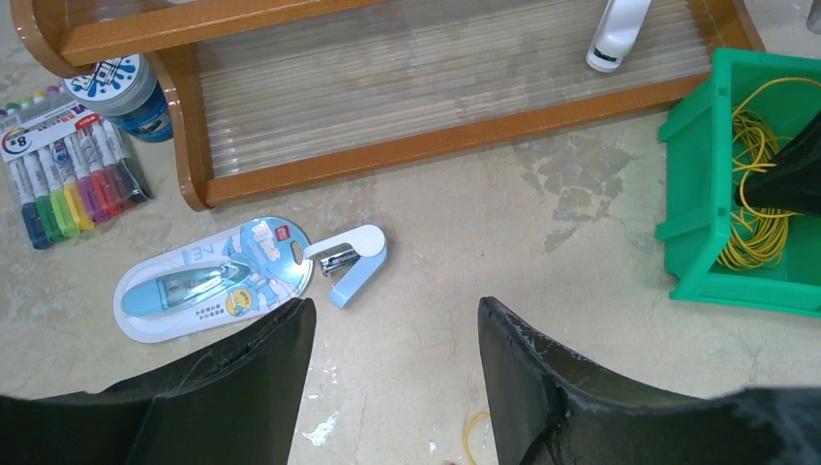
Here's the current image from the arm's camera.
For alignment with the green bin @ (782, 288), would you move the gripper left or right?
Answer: From what I can see, right.
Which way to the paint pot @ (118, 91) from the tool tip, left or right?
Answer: Should be left.
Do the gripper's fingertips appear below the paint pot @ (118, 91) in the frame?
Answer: Yes.
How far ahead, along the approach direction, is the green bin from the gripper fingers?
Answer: I'd say 9.2 centimeters.
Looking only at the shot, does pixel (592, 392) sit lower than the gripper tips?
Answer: Yes.
